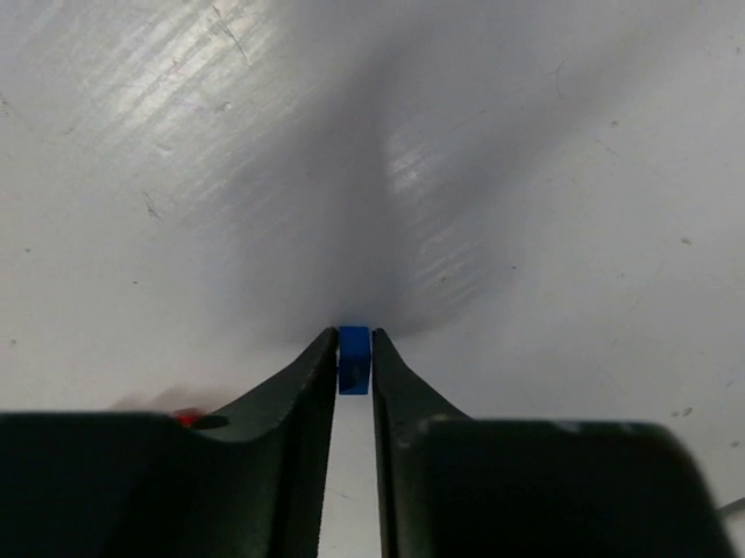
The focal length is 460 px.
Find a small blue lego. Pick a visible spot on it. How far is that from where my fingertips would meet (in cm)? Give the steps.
Where the fingertips would meet: pixel (352, 336), depth ≈ 14.9 cm
Small blue lego: pixel (354, 358), depth ≈ 13.8 cm
Forward = object depth - fingertip depth = 13.8 - 14.9 = -1.1 cm
Right of the fingertips ≈ 0.1 cm
Down from the fingertips ≈ 0.5 cm
Distance = sqrt(forward^2 + right^2 + down^2) = sqrt((-1.1)^2 + 0.1^2 + 0.5^2) = 1.2 cm
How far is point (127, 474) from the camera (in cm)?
3.2
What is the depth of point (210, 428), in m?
0.071
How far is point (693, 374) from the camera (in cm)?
17.5
